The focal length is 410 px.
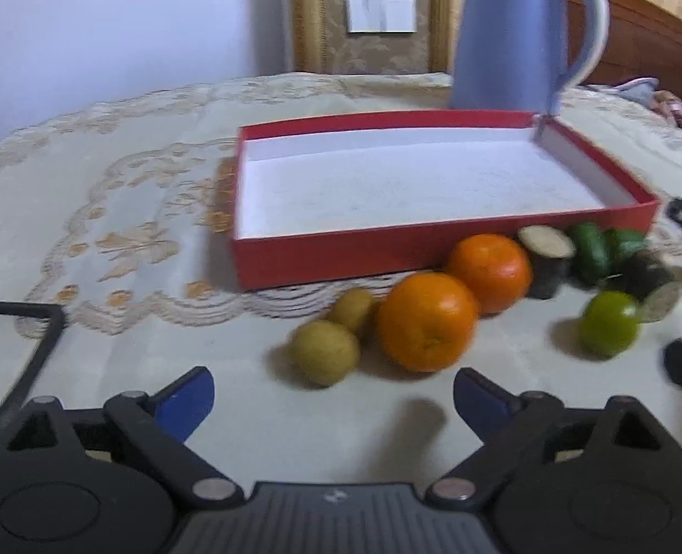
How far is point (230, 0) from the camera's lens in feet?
2.939

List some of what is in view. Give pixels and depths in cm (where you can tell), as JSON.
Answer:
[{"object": "cream lace cloth", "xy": [73, 233]}, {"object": "empty red box", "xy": [347, 250], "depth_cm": 22.0}, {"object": "blue electric kettle", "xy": [523, 30], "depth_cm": 38.2}]

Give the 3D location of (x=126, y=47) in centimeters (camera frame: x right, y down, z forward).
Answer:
(-57.8, -61.8, 86.8)

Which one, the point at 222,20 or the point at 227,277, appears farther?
the point at 222,20

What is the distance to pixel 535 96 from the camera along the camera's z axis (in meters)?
0.426

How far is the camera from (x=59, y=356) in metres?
0.183

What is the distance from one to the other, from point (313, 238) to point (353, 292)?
0.037 m

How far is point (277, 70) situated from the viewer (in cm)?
103.8

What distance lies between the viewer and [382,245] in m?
0.221

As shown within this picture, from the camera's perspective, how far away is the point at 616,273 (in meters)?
0.217

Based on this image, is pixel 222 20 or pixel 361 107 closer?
pixel 361 107

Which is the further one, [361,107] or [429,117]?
[361,107]

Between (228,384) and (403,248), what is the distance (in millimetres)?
118

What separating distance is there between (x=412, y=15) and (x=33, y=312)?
0.995m

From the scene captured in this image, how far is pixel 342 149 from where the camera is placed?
373 millimetres

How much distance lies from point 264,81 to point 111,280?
0.508 metres

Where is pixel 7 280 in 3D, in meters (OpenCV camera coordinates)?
(-0.254, 0.004, 0.236)

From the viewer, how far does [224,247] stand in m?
0.260
